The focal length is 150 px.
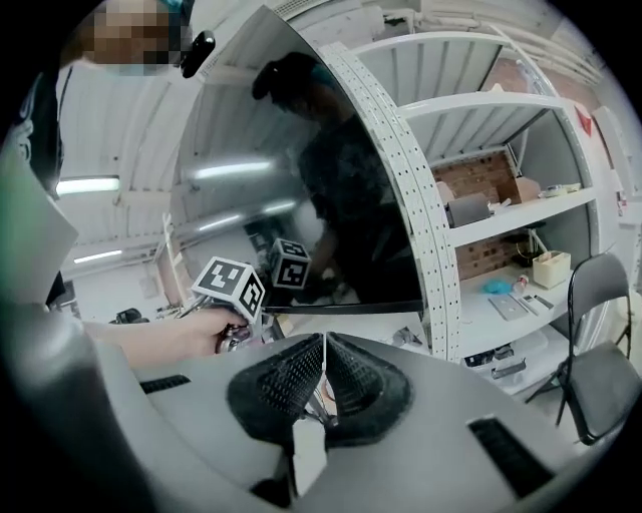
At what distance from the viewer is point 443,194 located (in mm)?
703

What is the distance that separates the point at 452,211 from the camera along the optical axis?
15.51 inches

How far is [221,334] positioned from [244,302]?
0.09 metres

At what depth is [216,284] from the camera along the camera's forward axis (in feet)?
0.58

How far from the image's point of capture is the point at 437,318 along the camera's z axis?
438 mm

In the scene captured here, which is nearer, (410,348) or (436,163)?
(410,348)

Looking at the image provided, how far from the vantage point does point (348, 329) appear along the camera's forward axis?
902 mm

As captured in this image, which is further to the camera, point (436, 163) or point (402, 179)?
point (436, 163)

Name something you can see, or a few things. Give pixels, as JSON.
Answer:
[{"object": "white shelf rack", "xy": [502, 215]}]

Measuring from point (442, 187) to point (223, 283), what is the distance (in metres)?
1.07

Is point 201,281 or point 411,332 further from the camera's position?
point 411,332

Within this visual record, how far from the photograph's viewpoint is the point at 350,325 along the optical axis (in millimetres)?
942

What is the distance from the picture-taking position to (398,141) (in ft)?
1.29

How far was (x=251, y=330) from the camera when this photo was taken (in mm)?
232

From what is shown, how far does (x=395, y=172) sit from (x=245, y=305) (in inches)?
20.64

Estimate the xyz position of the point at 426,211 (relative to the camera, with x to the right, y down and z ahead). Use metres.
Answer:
(0.322, -0.147, 0.410)

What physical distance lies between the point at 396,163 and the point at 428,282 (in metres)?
0.39

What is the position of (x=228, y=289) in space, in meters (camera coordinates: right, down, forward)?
(-0.124, 0.039, 0.178)
